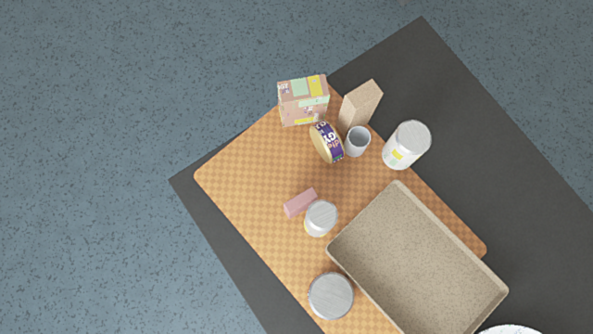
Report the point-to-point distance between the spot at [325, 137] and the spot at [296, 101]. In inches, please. 4 in
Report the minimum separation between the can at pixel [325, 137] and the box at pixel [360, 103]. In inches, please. 1 in
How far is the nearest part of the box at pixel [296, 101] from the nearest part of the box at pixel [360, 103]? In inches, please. 1 in
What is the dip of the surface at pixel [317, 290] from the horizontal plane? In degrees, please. 1°
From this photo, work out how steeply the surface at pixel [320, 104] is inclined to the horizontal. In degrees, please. 90°
